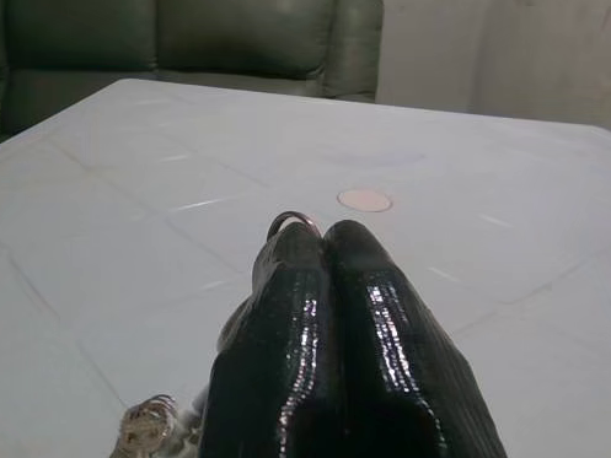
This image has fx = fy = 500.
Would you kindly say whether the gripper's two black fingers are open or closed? Closed, or nearly so
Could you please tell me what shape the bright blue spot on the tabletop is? The spot on the tabletop is actually pale pink rather than bright blue, and it looks round.
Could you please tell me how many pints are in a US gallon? Eight pints
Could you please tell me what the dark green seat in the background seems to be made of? It seems to be covered in leather or a leather-like material.
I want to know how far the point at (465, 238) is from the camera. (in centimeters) Depth: 40.9 cm.
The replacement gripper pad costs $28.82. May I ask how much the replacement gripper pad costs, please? The replacement gripper pad costs $28.82.
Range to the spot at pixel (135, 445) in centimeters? About 20.4 cm from the camera.
